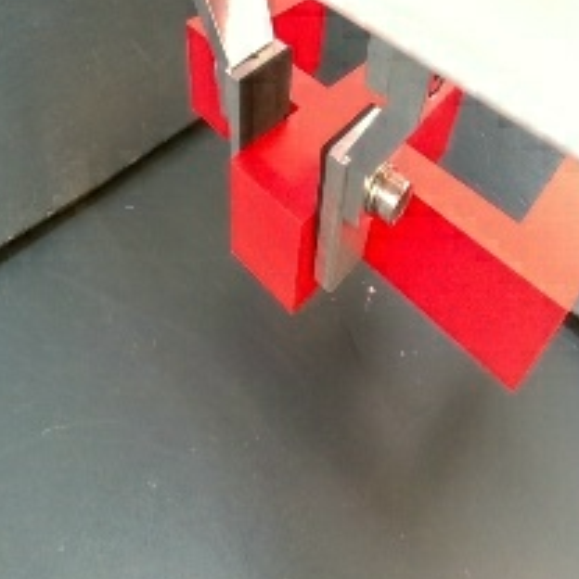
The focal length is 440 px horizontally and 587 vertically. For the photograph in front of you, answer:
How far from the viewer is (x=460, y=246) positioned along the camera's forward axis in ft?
0.452

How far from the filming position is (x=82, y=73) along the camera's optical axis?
23.8cm

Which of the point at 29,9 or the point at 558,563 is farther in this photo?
the point at 29,9

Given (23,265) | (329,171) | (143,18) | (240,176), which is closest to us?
(329,171)

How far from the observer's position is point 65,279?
21.8 centimetres

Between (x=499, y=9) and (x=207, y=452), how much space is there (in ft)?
0.499

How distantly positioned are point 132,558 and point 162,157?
179 millimetres

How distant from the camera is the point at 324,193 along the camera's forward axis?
126mm

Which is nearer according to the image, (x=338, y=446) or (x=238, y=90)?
(x=238, y=90)

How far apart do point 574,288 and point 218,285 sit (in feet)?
0.492

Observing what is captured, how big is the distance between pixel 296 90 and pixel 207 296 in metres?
0.088

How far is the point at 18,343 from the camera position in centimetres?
19.8

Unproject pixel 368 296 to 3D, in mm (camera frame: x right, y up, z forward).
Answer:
(40, -3, 223)

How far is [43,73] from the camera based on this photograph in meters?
0.227

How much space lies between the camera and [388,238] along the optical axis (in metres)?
0.151

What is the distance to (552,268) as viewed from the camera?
0.131 m

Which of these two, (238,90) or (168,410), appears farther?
(168,410)

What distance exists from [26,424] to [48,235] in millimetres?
88

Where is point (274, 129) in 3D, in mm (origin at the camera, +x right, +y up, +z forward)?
(-5, 42, 154)

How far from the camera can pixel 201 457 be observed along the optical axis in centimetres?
17.5

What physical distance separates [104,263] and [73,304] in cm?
2.4

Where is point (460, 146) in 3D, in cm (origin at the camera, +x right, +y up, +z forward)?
(9.3, 5.9, 24.4)

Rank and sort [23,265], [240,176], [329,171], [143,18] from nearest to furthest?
[329,171] → [240,176] → [23,265] → [143,18]
